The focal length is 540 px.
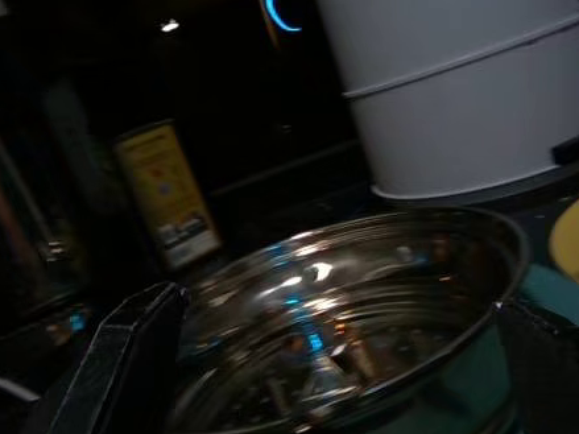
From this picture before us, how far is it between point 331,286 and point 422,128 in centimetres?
21.8

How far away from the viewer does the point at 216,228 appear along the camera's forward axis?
0.56 meters

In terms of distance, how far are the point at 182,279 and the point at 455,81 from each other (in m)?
0.31

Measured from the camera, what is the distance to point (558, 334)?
0.08m

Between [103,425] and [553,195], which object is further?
[553,195]

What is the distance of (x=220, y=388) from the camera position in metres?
0.24

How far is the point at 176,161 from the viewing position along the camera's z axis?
1.771 ft

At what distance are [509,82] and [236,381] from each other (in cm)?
30.0

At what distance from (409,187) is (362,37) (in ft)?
0.43

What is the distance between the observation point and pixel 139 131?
0.53 m

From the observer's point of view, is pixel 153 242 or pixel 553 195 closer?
pixel 553 195

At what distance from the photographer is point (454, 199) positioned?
17.24 inches

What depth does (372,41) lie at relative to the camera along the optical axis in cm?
43.6

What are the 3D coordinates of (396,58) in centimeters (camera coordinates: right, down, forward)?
(8.5, -12.6, 42.7)

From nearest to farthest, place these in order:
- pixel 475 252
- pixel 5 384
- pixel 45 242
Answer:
pixel 475 252 → pixel 5 384 → pixel 45 242

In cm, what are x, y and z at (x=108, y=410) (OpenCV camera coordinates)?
(-2.4, 2.5, 7.0)

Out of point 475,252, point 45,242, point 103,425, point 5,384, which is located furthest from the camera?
point 45,242

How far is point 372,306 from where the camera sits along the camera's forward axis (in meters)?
0.25

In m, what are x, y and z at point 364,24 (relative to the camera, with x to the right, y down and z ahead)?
(0.061, -0.155, 0.435)

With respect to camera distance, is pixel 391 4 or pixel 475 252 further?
pixel 391 4

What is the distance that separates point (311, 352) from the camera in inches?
9.68

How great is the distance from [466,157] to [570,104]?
0.280 ft

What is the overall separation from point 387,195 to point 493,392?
1.166 feet
